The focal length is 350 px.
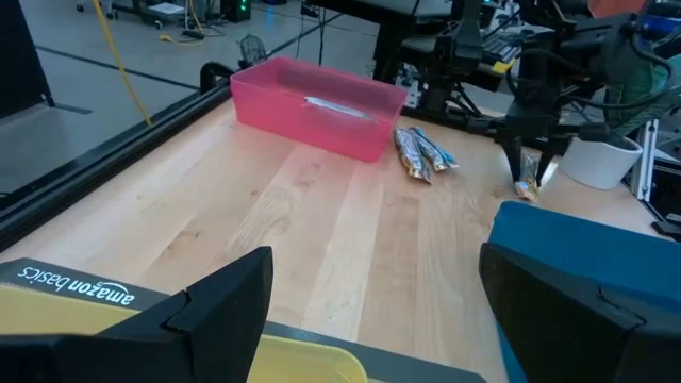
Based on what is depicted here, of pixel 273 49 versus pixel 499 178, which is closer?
pixel 499 178

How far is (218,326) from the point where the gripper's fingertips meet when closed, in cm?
5.4

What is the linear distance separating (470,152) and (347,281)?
1.289ft

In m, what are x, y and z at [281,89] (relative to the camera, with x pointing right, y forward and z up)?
(-0.121, 0.672, 0.205)

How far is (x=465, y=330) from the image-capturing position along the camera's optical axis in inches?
12.01

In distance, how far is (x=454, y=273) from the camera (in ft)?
1.184

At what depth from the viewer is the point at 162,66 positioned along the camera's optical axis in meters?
3.022

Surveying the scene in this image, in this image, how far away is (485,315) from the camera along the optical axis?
0.323m

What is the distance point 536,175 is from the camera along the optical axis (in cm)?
52.3

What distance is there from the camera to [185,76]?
9.650 feet

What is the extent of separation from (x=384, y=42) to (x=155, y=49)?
10.322 feet

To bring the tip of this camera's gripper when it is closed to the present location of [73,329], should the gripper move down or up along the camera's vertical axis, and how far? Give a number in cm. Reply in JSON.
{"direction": "down", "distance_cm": 6.2}

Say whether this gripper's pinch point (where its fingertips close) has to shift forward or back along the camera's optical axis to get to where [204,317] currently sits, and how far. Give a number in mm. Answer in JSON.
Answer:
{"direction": "back", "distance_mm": 45}

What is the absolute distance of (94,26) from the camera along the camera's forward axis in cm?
357.0

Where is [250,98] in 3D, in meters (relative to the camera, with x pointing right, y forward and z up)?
(-0.139, 0.513, 0.144)

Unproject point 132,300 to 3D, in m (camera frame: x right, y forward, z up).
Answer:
(-0.167, 0.269, -0.083)

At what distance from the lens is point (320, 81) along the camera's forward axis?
649 millimetres

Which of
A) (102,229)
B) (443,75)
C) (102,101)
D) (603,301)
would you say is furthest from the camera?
(102,101)

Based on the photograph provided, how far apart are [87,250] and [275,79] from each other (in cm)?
45.4

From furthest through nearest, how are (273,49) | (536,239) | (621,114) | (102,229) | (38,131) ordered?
(273,49) → (38,131) → (621,114) → (536,239) → (102,229)

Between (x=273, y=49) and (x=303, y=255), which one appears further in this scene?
(x=273, y=49)

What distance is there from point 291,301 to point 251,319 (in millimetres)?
219

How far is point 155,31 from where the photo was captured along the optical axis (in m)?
3.791

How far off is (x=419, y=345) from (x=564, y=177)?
18.87 inches

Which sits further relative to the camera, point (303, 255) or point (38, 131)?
point (38, 131)

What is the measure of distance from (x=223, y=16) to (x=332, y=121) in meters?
5.189

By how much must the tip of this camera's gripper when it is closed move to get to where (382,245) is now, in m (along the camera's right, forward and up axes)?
(0.032, 0.267, -0.036)
